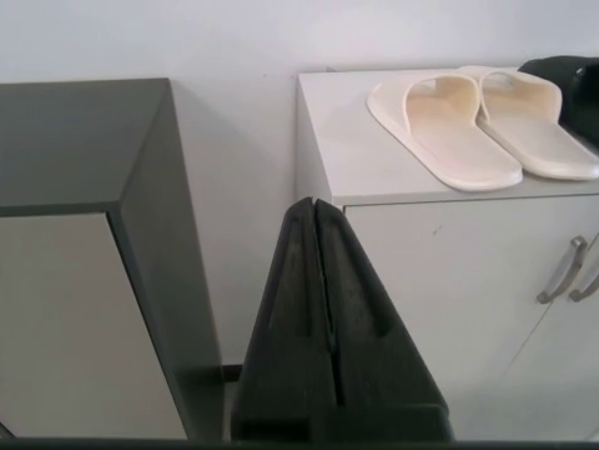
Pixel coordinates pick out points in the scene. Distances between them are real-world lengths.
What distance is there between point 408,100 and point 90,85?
14.53 inches

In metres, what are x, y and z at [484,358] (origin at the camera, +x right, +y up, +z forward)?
(0.223, -0.161, 0.502)

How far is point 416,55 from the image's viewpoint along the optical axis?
524 mm

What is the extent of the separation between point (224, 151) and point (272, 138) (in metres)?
0.07

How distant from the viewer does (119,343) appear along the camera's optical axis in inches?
16.61

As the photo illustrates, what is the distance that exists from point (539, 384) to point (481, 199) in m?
0.38

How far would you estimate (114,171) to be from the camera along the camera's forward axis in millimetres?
348

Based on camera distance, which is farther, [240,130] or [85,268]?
[240,130]

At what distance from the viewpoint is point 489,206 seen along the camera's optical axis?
1.152 ft

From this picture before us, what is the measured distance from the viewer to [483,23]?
508mm

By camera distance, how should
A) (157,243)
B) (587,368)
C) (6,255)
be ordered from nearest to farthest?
1. (6,255)
2. (157,243)
3. (587,368)

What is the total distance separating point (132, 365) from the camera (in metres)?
0.45

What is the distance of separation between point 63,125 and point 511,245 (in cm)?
45.2

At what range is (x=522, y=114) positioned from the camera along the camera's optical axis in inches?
16.37

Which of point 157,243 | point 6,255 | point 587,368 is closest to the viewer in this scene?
point 6,255

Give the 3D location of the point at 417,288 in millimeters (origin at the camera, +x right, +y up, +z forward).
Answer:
(115, -62, 409)

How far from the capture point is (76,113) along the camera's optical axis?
427 millimetres

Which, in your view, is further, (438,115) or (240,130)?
(240,130)

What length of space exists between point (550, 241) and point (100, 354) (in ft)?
1.53

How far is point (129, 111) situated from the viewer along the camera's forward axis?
433mm

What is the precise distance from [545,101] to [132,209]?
0.41 metres

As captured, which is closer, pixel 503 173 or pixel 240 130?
pixel 503 173

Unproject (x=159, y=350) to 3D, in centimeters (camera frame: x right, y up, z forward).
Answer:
(-15.3, -13.7, 43.7)
